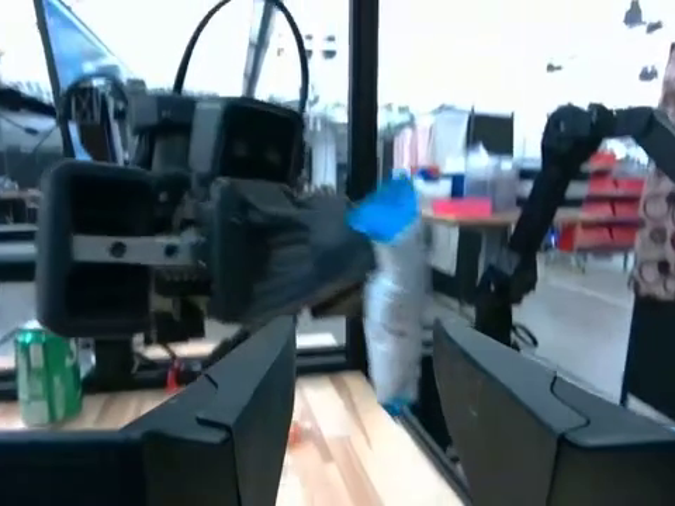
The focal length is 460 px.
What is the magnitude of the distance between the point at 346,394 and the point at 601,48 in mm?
3532

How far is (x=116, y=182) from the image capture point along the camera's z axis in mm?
165

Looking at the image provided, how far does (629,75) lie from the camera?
309.7 centimetres

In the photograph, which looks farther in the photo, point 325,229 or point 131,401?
point 131,401

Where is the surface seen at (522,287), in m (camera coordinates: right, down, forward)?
(0.305, 0.057, 0.759)

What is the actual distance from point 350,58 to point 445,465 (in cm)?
52.5

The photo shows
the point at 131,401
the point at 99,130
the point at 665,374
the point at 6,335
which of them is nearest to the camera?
the point at 99,130

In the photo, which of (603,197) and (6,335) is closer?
(603,197)

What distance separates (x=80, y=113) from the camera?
0.41 meters

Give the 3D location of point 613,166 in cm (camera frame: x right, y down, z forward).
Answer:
(158.3, -49.6, 264.4)

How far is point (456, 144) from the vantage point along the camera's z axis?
3.45 metres

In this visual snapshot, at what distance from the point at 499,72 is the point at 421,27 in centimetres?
68.5

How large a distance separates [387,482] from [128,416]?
1.066 feet

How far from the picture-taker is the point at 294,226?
0.573ft

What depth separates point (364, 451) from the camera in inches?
19.25

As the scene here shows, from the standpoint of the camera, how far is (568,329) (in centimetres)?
324.3

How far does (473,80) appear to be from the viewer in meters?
3.51
